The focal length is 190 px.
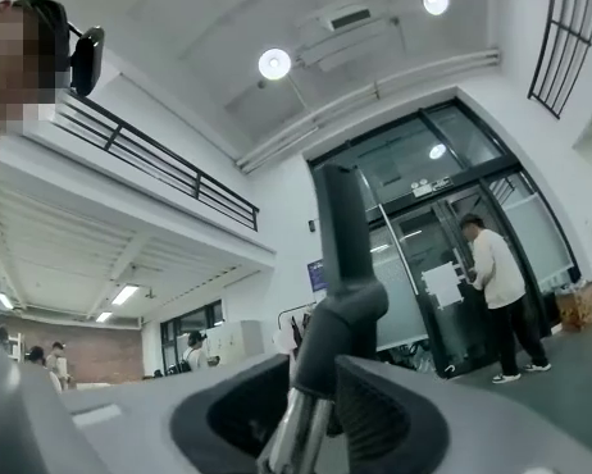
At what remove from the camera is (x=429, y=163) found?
116.83 inches

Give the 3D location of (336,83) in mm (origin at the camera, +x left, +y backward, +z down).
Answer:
(-780, -3490, -3224)

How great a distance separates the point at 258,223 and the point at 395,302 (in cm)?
287.3

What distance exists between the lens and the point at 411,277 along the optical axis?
238.4cm

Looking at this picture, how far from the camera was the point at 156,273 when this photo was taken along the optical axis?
306.1 centimetres

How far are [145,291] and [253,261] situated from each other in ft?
6.631

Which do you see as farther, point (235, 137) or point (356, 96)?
point (235, 137)

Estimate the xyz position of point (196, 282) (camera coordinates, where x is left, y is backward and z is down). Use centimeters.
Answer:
(214.7, -385.4, 93.6)

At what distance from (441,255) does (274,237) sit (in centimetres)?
275.0

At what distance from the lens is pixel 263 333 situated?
115.66 inches

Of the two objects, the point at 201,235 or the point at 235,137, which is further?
the point at 235,137

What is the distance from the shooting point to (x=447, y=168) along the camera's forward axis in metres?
2.767

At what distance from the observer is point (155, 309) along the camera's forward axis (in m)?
4.925

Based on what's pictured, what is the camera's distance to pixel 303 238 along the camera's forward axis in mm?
3236

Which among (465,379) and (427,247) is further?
(427,247)

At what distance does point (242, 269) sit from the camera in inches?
139.86

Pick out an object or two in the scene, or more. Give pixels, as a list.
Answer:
- nozzle [341, 222]
- person [495, 279]

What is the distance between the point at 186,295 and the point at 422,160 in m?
5.848
